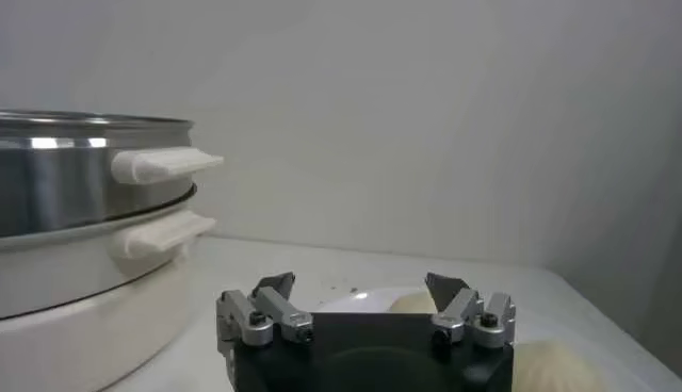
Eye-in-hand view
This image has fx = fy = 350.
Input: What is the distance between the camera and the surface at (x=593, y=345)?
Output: 41.2 cm
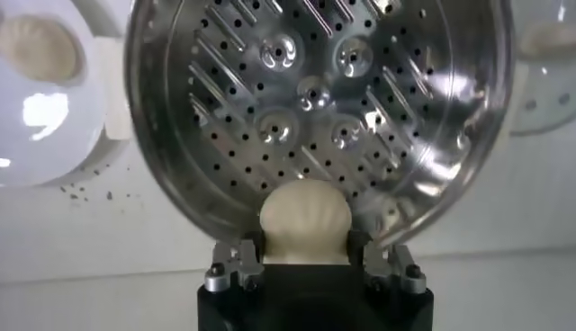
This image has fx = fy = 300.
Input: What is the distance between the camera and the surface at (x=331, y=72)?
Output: 28.8 cm
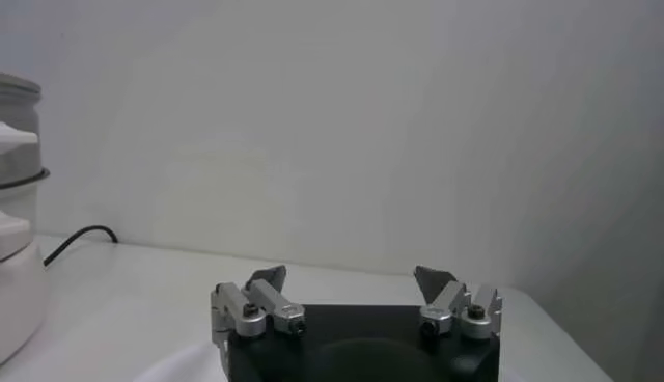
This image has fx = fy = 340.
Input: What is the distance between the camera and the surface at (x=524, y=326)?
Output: 40.0 cm
